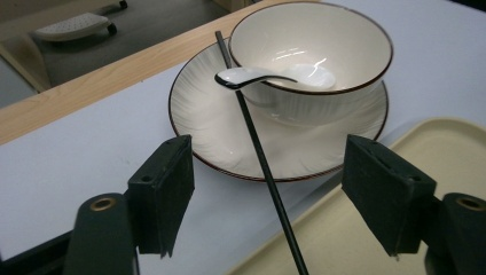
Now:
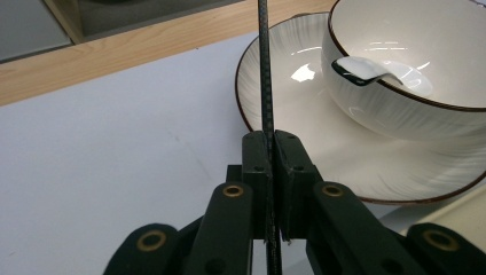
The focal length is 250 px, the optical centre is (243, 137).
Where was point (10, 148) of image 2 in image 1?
out of view
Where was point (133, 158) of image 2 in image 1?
[89, 186]
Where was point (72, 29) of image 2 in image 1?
[39, 82]
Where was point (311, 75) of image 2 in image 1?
hidden
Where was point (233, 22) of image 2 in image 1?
[175, 52]
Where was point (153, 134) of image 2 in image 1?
[106, 162]
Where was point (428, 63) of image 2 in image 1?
[324, 59]
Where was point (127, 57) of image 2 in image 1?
[82, 100]
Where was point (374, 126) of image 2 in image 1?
[282, 120]
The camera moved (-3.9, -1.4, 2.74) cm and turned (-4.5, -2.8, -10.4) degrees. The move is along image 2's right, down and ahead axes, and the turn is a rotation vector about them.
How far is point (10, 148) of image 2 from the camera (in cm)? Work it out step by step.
Match in image 1: out of view, so can't triangulate
Depth ≈ 19.1 cm
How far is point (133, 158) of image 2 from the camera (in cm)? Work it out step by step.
Match in image 1: (89, 186)
Lens distortion: small
With the camera's turn undone = (89, 186) rotated by (4.5, 2.8, 10.4) degrees = (102, 139)
Parallax in x = 102 - 133 = -31 px
Pixels from centre = 102 - 243 = -141 px
Depth = (focal length × move right - pixels from centre × move ahead) / parallax = (250 × (-3.9) - (-141) × 2.74) / (-31) = (-975 - (-386.34)) / (-31) = -588.66 / (-31) = 19.0 cm
